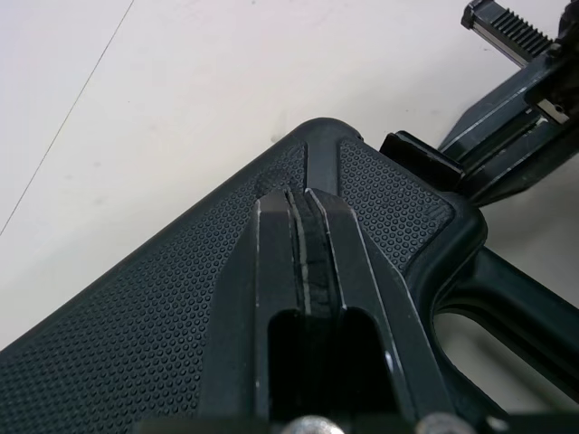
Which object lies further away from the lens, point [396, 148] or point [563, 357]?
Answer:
point [396, 148]
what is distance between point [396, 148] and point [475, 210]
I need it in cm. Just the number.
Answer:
4.3
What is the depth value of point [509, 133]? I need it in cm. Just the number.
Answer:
12.5
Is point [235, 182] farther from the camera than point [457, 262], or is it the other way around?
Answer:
point [235, 182]
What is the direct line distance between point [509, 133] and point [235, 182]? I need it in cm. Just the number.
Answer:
9.8
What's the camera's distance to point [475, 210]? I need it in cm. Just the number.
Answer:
10.2
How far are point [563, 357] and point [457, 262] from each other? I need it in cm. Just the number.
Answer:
3.9
